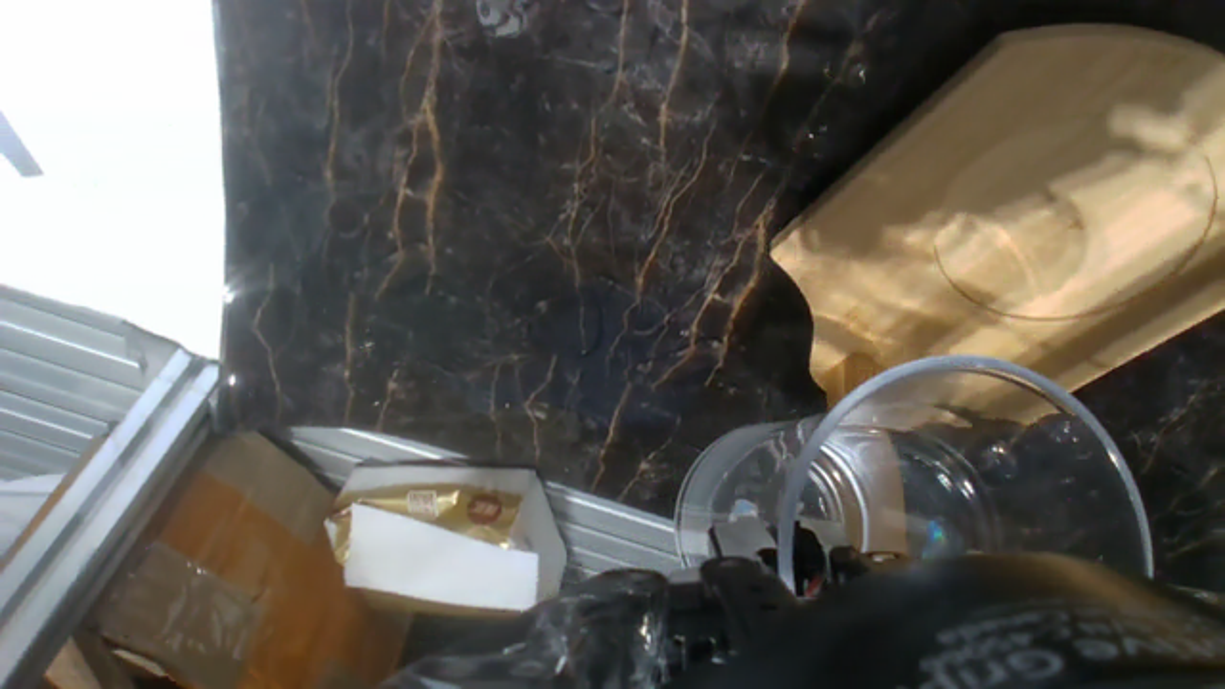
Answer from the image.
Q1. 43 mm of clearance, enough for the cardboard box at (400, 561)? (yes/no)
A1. No.

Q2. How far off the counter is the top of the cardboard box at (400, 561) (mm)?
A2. 59

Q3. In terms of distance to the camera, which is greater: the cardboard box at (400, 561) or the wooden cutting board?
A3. cardboard box

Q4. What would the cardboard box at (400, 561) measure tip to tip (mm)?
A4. 125

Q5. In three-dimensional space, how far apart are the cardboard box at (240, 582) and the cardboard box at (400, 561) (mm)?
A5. 86

